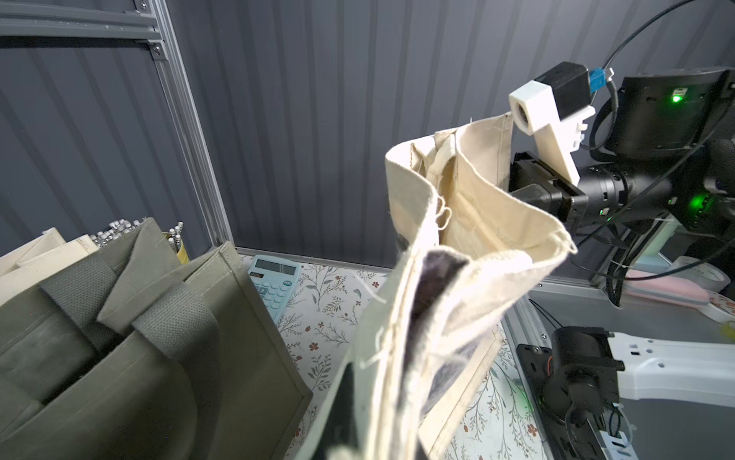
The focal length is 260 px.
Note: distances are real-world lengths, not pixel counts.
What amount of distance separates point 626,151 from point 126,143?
68.1 centimetres

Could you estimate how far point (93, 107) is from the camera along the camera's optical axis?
15.11 inches

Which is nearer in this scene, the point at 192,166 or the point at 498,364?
the point at 498,364

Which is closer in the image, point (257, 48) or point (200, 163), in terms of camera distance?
point (257, 48)

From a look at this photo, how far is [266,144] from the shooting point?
575 mm

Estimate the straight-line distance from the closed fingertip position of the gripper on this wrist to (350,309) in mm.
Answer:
480

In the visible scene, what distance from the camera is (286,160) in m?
0.591

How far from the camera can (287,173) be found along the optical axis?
1.997 ft

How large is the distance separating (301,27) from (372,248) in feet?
1.553

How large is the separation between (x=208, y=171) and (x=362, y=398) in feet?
2.262

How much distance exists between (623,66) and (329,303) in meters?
0.676

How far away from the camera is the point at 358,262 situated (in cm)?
73.0

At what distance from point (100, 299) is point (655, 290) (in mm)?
1006

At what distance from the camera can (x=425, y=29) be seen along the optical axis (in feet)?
1.435

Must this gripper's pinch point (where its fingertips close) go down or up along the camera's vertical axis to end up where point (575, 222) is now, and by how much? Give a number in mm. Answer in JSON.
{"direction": "up", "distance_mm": 56}

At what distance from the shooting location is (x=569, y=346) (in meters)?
0.368

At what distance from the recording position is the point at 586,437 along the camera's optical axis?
38.5 centimetres

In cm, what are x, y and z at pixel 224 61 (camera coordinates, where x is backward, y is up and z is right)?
(-49.5, 30.3, -27.6)

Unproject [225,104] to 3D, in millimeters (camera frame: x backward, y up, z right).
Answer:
(-537, 245, -297)

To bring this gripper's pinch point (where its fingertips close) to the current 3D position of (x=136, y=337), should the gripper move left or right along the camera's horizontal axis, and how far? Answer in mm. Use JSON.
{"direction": "left", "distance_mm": 165}

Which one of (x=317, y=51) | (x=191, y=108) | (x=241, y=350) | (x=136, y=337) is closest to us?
(x=136, y=337)

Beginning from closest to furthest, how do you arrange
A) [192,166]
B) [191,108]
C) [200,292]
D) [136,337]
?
[136,337]
[200,292]
[191,108]
[192,166]

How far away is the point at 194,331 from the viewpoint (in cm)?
20.6

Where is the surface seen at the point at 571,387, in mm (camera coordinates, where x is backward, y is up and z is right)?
(-353, -203, 280)

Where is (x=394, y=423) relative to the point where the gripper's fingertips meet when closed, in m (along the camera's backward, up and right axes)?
(0.035, 0.008, 0.006)

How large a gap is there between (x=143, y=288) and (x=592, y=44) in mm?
692

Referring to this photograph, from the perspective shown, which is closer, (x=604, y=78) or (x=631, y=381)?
(x=604, y=78)
